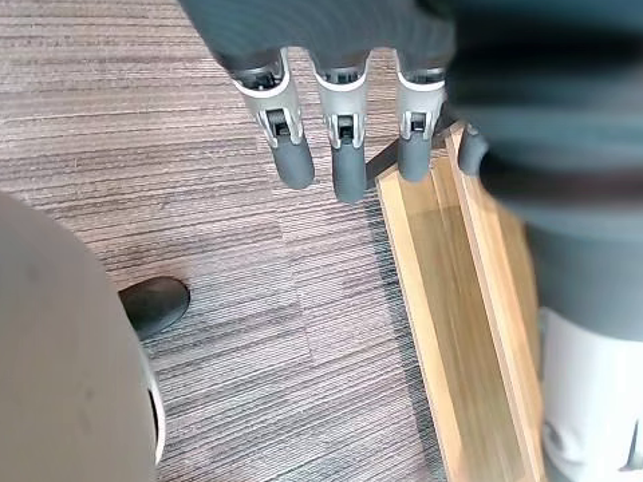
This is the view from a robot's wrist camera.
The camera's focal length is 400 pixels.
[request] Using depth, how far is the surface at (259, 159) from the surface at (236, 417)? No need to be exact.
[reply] Somewhere around 35 cm.
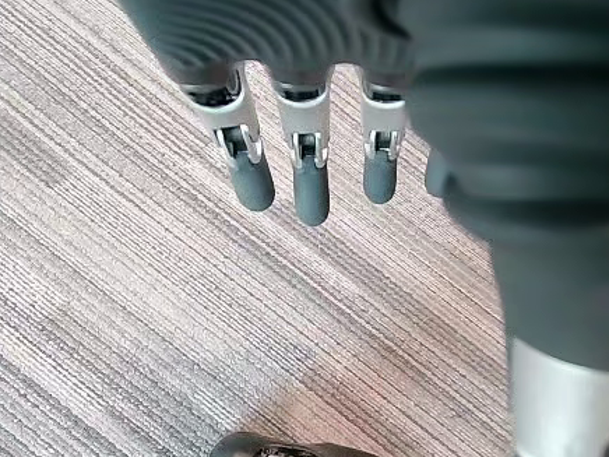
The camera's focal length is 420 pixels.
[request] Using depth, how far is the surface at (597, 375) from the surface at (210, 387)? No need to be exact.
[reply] Somewhere around 43 cm.
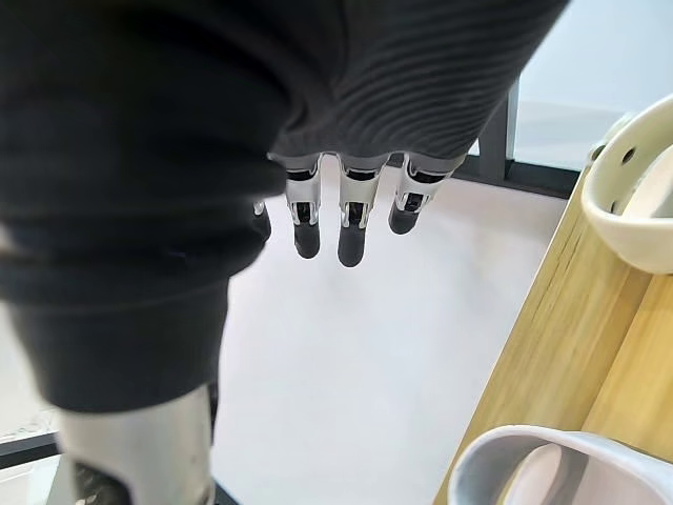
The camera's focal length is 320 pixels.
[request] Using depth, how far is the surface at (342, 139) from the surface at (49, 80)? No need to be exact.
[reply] Somewhere around 5 cm.
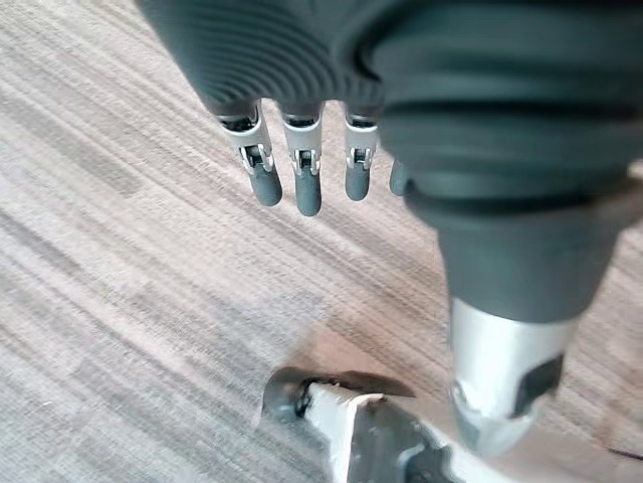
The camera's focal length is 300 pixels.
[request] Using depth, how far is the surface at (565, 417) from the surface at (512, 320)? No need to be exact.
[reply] Somewhere around 50 cm.
